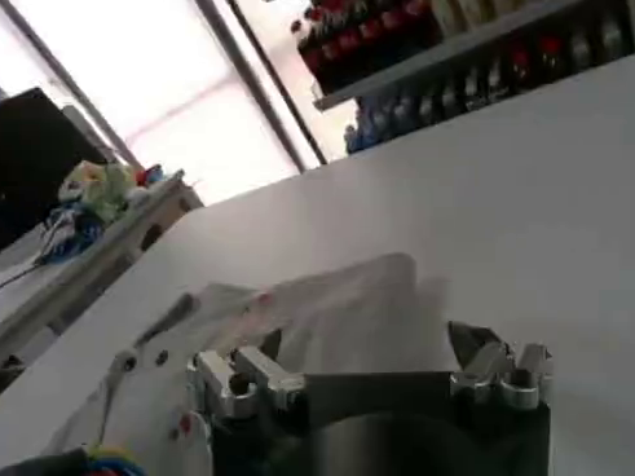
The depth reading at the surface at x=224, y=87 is 2355 millimeters.
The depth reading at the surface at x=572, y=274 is 238 millimeters.
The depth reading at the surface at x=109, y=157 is 2966 millimeters.
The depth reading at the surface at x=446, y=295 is 283 millimeters.
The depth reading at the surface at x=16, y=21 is 2625 millimeters.
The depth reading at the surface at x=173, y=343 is 429 millimeters.
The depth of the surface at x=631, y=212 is 249 millimeters.
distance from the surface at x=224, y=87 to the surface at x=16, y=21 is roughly 1328 millimeters
